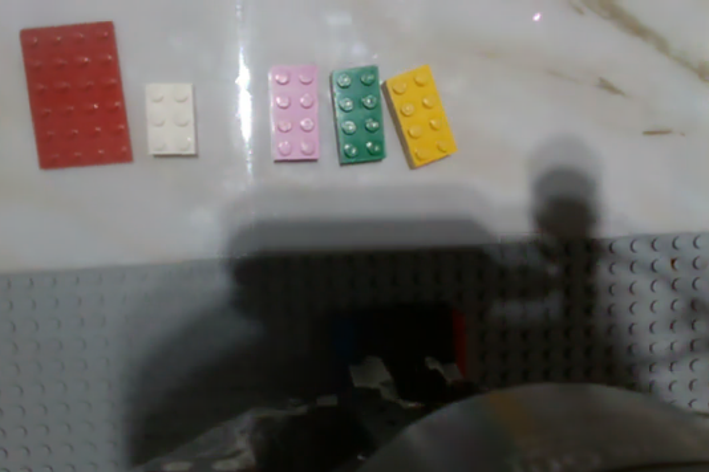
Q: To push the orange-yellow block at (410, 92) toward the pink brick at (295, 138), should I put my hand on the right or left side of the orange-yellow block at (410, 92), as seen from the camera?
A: right
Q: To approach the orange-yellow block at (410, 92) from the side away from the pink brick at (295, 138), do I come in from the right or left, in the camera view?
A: right
